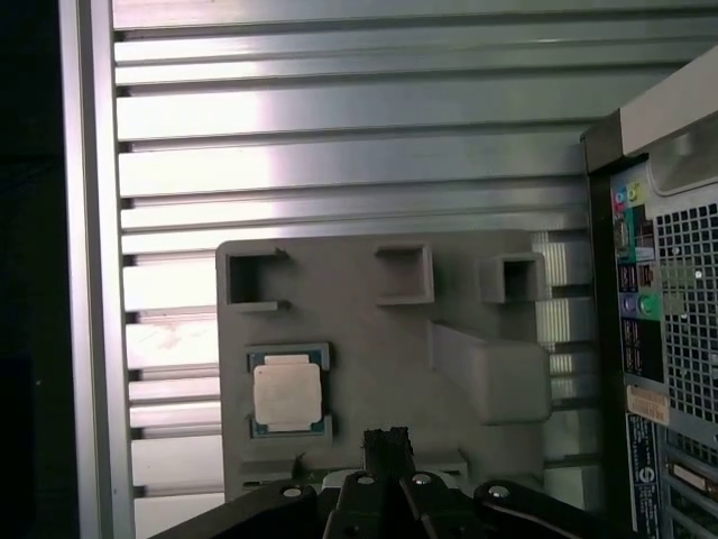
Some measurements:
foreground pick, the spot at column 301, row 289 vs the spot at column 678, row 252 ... spot at column 678, row 252
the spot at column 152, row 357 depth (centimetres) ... 30.6
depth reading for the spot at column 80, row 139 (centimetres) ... 30.9
